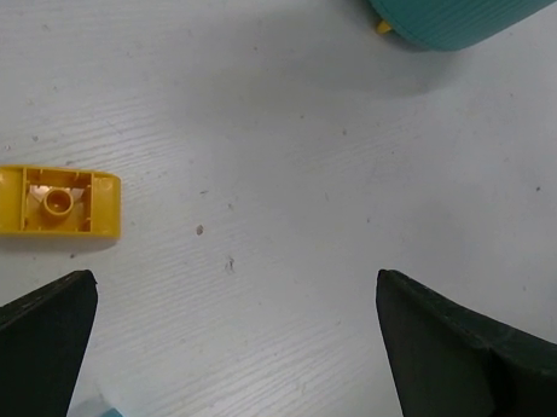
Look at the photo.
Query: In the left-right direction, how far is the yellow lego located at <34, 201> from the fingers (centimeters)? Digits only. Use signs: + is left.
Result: +10
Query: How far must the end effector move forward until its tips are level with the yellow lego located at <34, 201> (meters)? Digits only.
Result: 0.07
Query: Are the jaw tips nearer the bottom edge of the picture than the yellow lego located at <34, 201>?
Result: yes
